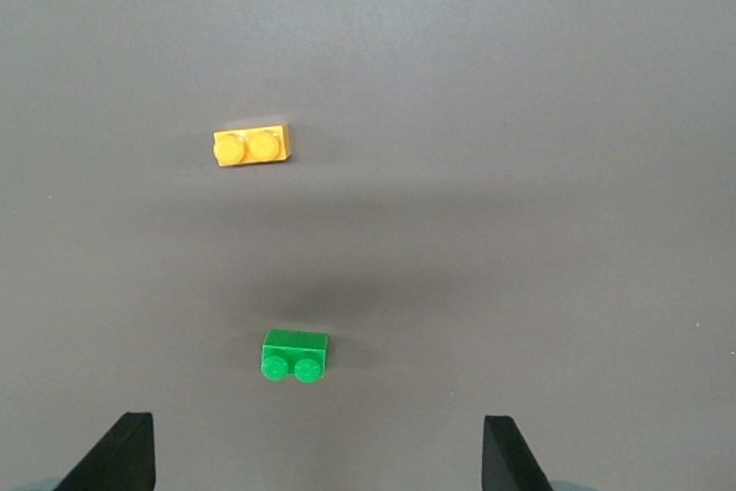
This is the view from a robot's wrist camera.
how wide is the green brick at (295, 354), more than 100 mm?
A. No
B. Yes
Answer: A. No
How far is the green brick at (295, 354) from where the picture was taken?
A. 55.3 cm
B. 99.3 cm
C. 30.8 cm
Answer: A. 55.3 cm
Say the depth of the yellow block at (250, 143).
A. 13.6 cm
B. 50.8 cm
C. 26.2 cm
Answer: B. 50.8 cm
